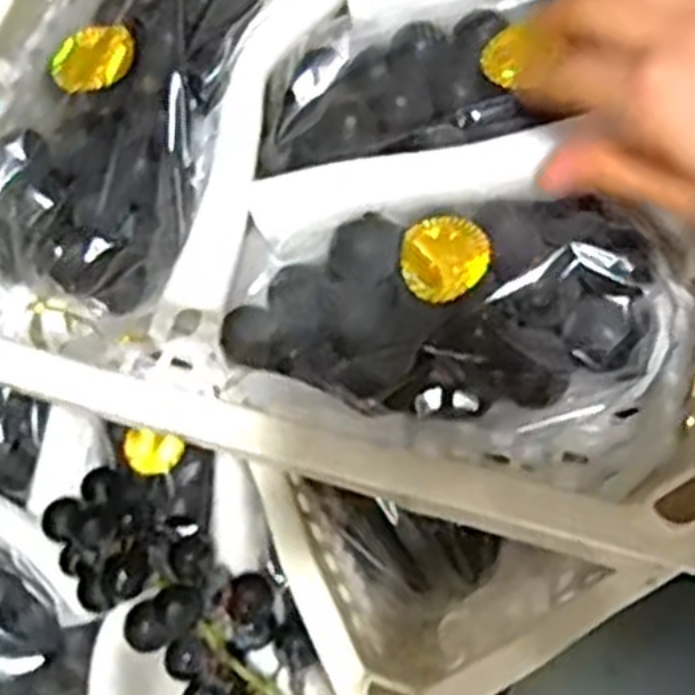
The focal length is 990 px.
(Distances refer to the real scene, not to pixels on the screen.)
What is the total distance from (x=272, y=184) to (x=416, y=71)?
82 millimetres

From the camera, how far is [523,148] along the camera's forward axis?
0.407 metres

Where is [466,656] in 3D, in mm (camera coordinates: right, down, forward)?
(56, 138, 483)

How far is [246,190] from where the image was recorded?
0.435 metres

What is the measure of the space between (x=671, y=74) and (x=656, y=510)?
0.458ft

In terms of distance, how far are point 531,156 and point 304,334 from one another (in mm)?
122

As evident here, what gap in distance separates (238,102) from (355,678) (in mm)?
257

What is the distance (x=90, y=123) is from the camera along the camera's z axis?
42.4 centimetres

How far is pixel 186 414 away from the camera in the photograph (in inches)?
15.13

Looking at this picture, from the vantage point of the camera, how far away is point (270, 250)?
44.4cm

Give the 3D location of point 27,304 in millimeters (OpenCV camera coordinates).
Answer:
(-135, -21, 439)

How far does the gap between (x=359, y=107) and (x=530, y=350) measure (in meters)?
0.132

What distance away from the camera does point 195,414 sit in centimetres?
38.4

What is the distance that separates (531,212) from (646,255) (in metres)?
0.050

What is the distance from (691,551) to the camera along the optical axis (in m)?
0.318

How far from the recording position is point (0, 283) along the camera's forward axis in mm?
446

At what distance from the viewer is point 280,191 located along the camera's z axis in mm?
432

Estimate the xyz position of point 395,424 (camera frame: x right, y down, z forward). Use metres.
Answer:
(0.021, 0.030, 0.422)
